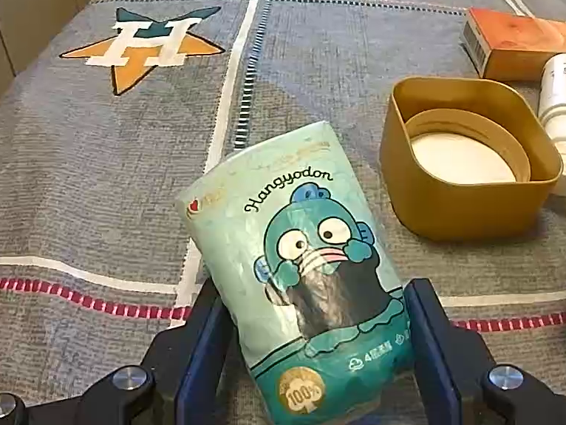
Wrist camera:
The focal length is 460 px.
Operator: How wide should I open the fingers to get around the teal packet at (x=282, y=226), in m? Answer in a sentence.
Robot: It measures about 0.040m.
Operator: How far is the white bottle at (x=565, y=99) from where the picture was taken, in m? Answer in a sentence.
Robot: That's 0.194m.
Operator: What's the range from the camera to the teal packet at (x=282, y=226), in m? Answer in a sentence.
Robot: It's 0.113m away.
